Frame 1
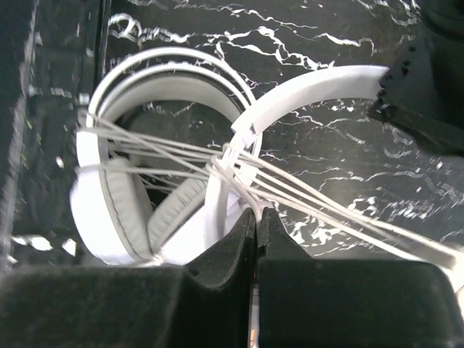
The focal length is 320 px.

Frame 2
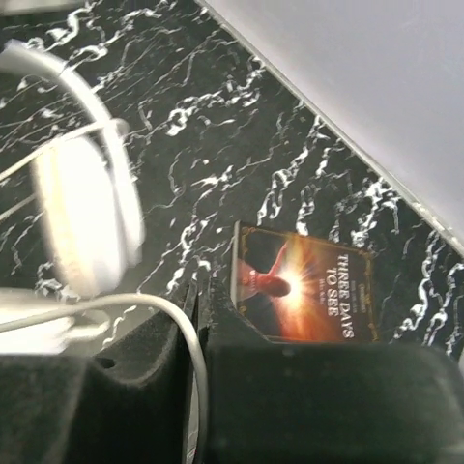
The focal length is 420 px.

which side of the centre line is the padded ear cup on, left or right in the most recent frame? left
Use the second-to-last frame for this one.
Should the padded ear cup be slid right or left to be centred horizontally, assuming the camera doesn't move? right
